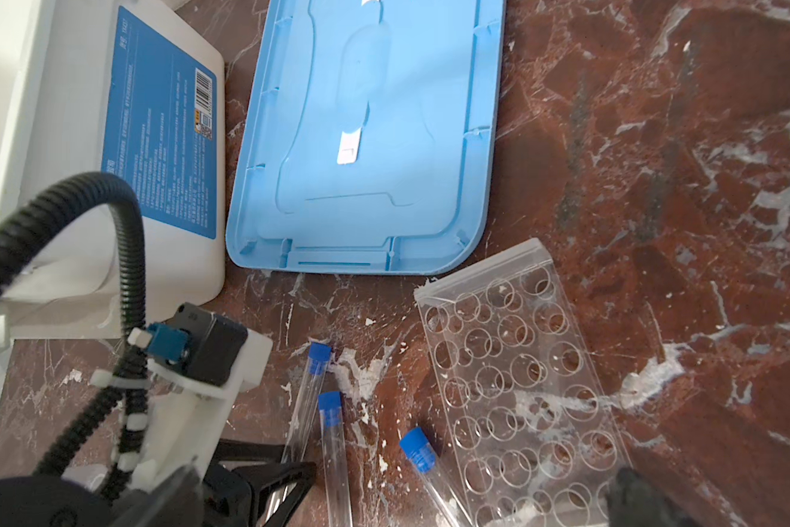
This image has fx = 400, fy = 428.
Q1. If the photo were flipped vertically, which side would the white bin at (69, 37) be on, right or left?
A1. Left.

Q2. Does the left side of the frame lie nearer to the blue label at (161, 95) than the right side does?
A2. Yes.

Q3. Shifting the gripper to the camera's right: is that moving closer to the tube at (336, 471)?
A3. No.

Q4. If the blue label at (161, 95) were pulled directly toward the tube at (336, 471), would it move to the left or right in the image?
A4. Right.

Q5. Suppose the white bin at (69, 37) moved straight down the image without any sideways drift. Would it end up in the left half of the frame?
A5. Yes.

